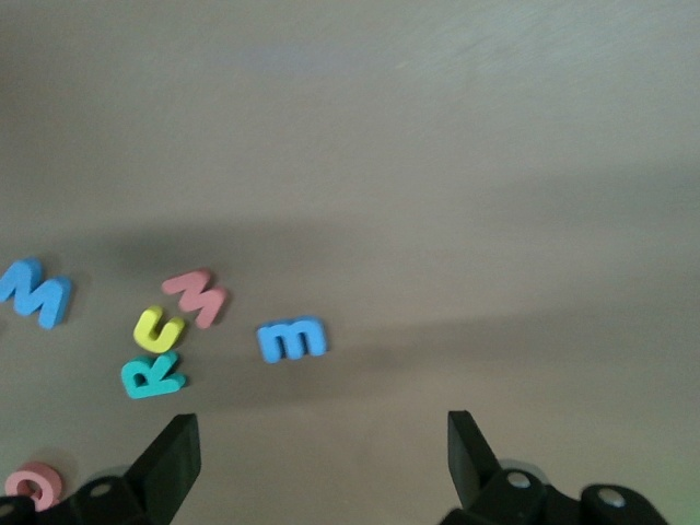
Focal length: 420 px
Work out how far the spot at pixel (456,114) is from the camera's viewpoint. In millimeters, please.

218 millimeters

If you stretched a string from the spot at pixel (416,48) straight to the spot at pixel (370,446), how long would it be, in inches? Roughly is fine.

9 inches

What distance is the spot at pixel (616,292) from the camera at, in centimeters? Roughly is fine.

24 centimeters

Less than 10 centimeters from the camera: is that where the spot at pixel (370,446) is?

no

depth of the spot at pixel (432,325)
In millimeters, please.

251 millimeters

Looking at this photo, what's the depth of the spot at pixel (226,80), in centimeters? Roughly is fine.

22 centimeters

